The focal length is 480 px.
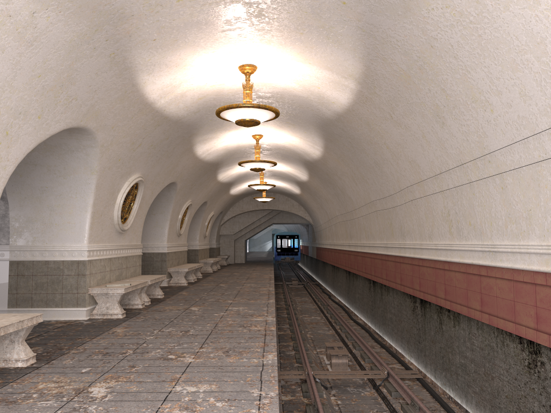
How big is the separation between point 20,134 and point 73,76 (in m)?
0.90

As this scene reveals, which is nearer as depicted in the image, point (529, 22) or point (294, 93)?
point (529, 22)

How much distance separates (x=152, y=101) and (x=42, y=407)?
5.11 meters

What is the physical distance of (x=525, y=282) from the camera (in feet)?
15.4

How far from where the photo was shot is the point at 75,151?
7.38m

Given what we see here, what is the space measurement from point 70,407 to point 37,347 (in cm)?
248

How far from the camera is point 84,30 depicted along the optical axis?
4982 millimetres

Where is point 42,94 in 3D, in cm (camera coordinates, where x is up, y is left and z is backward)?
(124, 257, -527)

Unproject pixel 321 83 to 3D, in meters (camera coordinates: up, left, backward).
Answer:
(1.97, -0.74, -7.63)

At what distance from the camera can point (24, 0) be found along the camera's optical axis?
13.4 feet

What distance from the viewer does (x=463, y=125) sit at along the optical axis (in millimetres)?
5350

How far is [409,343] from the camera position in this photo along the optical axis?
907cm

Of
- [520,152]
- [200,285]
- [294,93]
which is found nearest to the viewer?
[520,152]

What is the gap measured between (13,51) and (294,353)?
24.6 ft

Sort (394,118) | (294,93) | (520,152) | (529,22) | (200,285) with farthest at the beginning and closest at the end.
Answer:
(200,285), (294,93), (394,118), (520,152), (529,22)

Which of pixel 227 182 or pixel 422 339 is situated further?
pixel 227 182

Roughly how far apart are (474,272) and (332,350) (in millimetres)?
3971

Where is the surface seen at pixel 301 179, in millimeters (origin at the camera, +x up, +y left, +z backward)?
(1031, -990, -18100)

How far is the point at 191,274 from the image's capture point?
1571 cm

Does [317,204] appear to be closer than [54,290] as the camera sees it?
No

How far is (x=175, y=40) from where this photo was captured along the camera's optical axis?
6.15 m

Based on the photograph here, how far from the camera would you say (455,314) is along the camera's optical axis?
22.3ft

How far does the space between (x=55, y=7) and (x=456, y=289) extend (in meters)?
5.77
